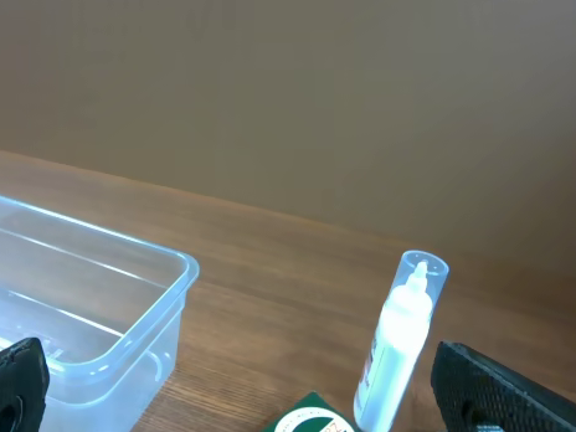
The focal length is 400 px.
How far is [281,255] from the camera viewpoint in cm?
52.7

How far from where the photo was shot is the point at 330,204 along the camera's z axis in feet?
2.049

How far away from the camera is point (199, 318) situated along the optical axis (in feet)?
1.272

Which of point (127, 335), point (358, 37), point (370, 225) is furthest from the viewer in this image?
point (370, 225)

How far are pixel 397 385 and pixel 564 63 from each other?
1.458 ft

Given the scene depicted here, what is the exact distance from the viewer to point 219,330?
377 mm

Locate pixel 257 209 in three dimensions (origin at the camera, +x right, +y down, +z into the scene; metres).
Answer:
(-0.050, -0.011, 0.645)

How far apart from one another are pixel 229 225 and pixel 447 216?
1.033ft

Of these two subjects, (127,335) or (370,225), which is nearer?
(127,335)

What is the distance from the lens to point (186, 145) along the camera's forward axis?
62.6 centimetres

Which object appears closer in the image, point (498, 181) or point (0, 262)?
point (0, 262)

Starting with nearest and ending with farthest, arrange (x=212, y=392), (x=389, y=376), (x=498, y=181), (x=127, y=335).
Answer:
(x=127, y=335)
(x=389, y=376)
(x=212, y=392)
(x=498, y=181)

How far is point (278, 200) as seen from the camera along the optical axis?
636 millimetres

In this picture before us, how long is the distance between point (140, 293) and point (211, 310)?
94 mm

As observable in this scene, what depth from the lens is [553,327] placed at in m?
0.486

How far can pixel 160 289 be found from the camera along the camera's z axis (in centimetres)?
31.3

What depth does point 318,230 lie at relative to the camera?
0.611 meters

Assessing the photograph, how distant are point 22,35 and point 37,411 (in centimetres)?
71.0

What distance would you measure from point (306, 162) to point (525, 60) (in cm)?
29.6

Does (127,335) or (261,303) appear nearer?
(127,335)

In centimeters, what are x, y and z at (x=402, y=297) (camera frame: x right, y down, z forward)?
(7.6, 5.5, 27.9)

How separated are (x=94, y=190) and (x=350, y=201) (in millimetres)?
397

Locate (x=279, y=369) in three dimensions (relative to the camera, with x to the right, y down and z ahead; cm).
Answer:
(-0.8, 13.2, 34.9)
